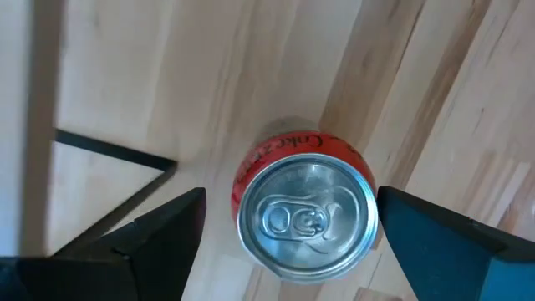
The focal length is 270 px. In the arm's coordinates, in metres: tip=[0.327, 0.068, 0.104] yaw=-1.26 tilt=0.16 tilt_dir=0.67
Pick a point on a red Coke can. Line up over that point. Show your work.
Red Coke can: at (305, 219)
Going straight down, the gripper lands at: (294, 200)
Error right in the image ≈ 0.003 m
Error up in the image ≈ -0.003 m
Image right, in the arm's axes = (cos(yaw), sin(yaw)) = (cos(-1.26), sin(-1.26)) = (0.306, -0.952)
Image up, in the arm's axes = (-sin(yaw), cos(yaw)) = (0.952, 0.306)
Move = error right × image right + error up × image up = 0.003 × (0.306, -0.952) + (-0.003) × (0.952, 0.306) = (-0.002, -0.004) m
New position = tip + move = (0.327, 0.068) + (-0.002, -0.004) = (0.325, 0.064) m
Distance to move = √((-0.002)² + (-0.004)²) = 0.004 m
Already lined up (within 0.02 m)? 0.004 < 0.02, so yes
